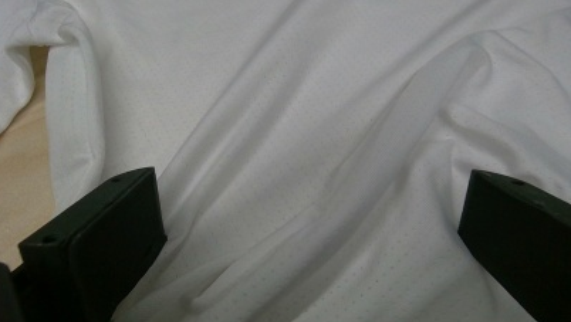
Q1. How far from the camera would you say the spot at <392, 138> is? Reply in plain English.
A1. Looking through the camera, the spot at <392, 138> is about 11.2 centimeters away.

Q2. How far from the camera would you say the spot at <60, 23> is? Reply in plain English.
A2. Looking through the camera, the spot at <60, 23> is about 13.2 centimeters away.

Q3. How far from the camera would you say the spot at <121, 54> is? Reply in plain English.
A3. Looking through the camera, the spot at <121, 54> is about 13.2 centimeters away.

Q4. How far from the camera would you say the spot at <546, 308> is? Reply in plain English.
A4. Looking through the camera, the spot at <546, 308> is about 6.5 centimeters away.

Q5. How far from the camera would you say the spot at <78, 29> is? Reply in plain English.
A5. Looking through the camera, the spot at <78, 29> is about 11.8 centimeters away.

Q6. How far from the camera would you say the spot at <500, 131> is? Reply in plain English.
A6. Looking through the camera, the spot at <500, 131> is about 11.2 centimeters away.

